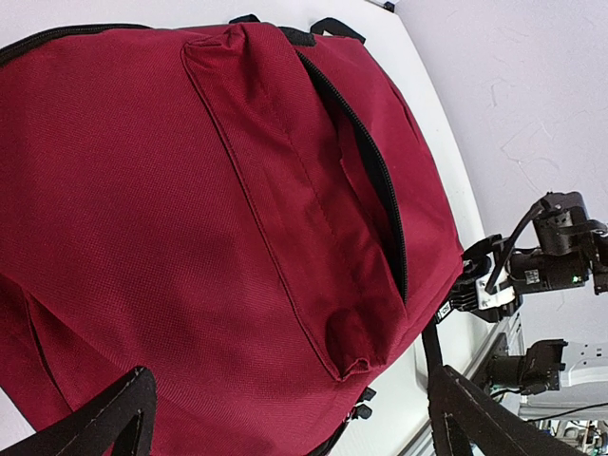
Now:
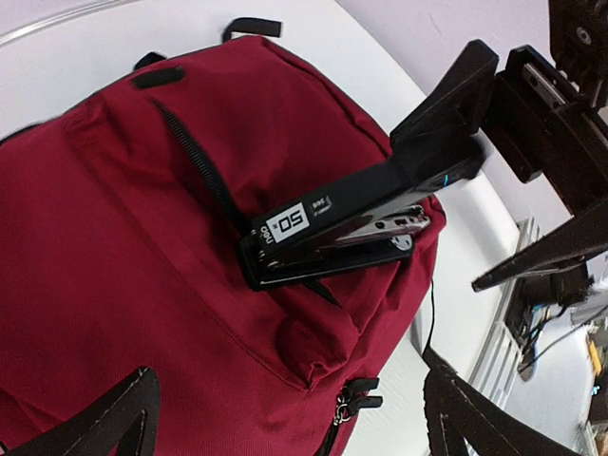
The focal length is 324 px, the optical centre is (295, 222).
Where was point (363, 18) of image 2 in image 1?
[431, 69]
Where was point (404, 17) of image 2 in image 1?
[468, 82]
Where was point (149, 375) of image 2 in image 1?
on the gripper
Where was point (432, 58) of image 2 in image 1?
[480, 127]
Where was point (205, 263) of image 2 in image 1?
[290, 228]
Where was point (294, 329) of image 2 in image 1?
[347, 319]
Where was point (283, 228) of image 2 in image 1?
moved
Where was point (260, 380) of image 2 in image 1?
[305, 360]
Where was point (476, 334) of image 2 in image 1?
hidden
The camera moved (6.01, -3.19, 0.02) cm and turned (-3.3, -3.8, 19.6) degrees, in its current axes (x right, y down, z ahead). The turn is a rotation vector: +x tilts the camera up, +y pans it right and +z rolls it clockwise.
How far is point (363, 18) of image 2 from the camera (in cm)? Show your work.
In image 1: (431, 69)
Lens distortion: too large to triangulate
Estimated depth ≈ 58.0 cm
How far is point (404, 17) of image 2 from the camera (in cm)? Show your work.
In image 1: (468, 82)
Lens distortion: too large to triangulate
Estimated depth ≈ 53.0 cm
